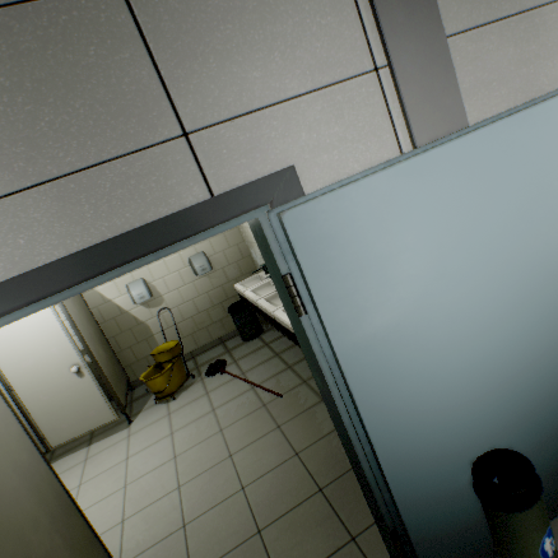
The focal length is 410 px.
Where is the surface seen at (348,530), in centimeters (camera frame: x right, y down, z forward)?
(45, 158, 255)

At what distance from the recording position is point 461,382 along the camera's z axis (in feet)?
5.83

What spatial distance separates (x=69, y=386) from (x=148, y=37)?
4.57 m

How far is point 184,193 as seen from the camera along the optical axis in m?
1.46

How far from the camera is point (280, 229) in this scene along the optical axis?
5.06 feet

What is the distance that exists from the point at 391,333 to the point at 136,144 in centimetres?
118

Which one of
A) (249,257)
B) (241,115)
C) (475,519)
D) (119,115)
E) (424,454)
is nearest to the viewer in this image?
(119,115)

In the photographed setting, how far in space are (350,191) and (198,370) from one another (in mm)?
5034

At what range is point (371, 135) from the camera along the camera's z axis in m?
1.64

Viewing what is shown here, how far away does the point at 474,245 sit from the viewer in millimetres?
1675

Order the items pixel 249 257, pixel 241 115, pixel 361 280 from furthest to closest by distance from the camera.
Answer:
1. pixel 249 257
2. pixel 361 280
3. pixel 241 115

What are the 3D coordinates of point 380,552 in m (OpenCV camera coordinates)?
(0.59, 1.58, 2.33)

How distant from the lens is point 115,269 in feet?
4.66

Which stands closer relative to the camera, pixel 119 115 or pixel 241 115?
pixel 119 115

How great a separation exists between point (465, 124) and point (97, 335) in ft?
17.6

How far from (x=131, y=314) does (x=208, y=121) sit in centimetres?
530

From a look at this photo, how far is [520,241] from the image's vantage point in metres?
1.73

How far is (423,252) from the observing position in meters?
1.63

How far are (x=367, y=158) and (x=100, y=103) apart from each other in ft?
3.24

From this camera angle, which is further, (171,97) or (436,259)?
(436,259)

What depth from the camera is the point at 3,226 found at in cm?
131

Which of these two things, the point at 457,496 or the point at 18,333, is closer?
the point at 457,496

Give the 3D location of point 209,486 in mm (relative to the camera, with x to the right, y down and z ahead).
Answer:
(-574, 1754, 3524)
